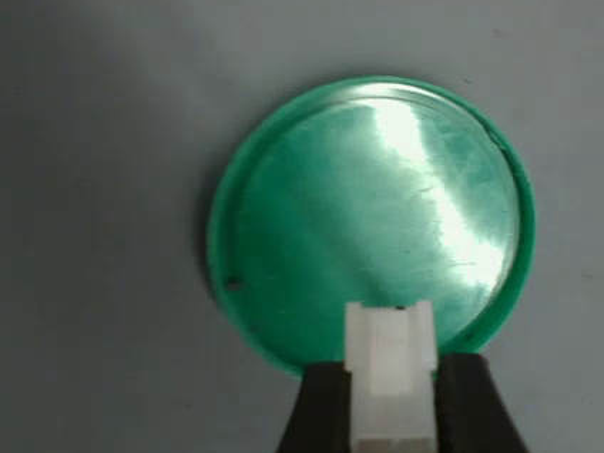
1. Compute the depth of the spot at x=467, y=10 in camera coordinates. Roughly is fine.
The estimated depth of the spot at x=467, y=10 from the camera is 8 inches.
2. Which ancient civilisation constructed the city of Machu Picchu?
The Inca civilisation.
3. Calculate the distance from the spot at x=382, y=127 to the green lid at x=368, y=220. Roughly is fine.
The segment joining the spot at x=382, y=127 and the green lid at x=368, y=220 has a length of 1 inch.
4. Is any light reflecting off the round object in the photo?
Yes, bright light is reflecting off its surface.
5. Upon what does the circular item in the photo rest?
On a grey surface.
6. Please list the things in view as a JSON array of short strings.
["green round lid or dish", "grey surface", "white and black gripper"]
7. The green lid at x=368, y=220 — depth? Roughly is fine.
From where the picture was taken, the green lid at x=368, y=220 is about 9 inches away.
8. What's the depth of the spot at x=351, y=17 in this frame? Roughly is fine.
From the viewpoint of this photo, the spot at x=351, y=17 is 8 inches away.
